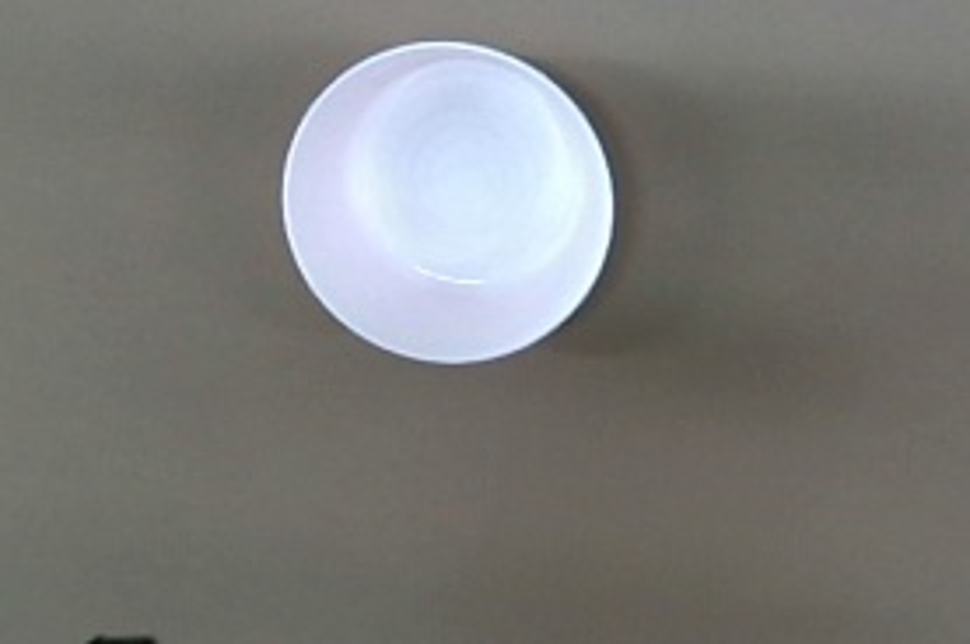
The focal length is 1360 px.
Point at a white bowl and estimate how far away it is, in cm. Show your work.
Position in the image: (446, 173)
Endpoints: (285, 203), (611, 203)
Apparent size = 611 − 285 = 326 px
Actual size ≈ 12.2 cm
Distance = focal length × actual size / apparent size = 1360 × 12.2 / 326 = 50.9 cm
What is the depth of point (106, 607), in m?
0.58
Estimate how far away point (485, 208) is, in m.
0.54
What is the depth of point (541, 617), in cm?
58.1
